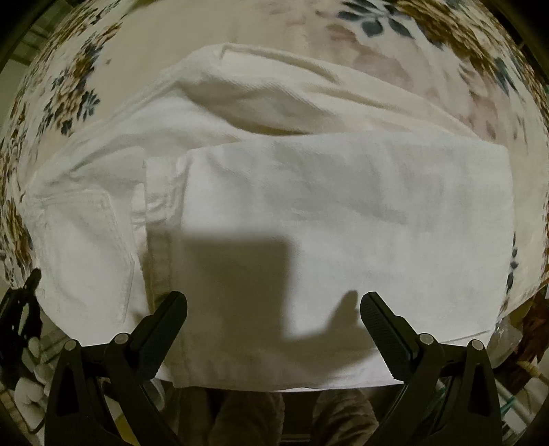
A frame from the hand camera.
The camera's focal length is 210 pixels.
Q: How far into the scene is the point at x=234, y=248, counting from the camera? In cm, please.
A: Roughly 12.5 cm.
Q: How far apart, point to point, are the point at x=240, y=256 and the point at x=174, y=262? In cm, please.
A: 4.5 cm
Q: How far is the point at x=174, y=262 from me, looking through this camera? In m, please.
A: It's 0.126 m away.
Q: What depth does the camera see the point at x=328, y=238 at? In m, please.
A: Estimated at 0.121 m.
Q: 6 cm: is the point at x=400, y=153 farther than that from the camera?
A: yes
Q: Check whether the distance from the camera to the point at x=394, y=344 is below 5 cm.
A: no
